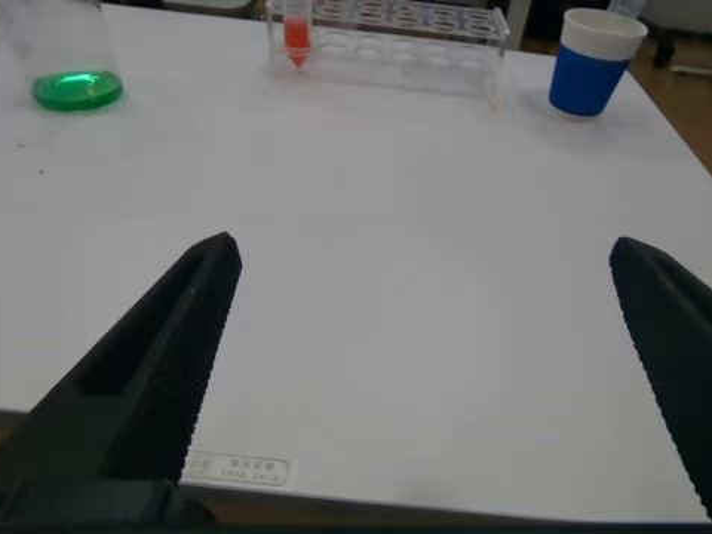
- Compute the norm of the vector from the surface at x=516, y=439 to the surface at x=500, y=373. Round it. Reply in plain English.
- 4 cm or so.
- Please tell me the depth of the surface at x=183, y=135 as seen from the camera. Round it. Reply in plain English.
- Looks like 42 cm.
- Which is the more distant of the surface at x=472, y=22 and the surface at x=516, y=439? Reply in plain English.
- That's the surface at x=472, y=22.
- between the surface at x=540, y=60 and the surface at x=18, y=34 which is further from camera
Reply in plain English.
- The surface at x=540, y=60 is deeper.
- Camera distance of the surface at x=500, y=373? Round it. Reply in plain English.
- Looks like 26 cm.
- How far off is the surface at x=386, y=367 from whoever took this picture? Round it. Reply in plain English.
- The camera is 26 cm from the surface at x=386, y=367.
- Give the 3D distance separating the surface at x=386, y=367 and the surface at x=472, y=22. Round it. Reply in plain English.
- Just about 40 cm.
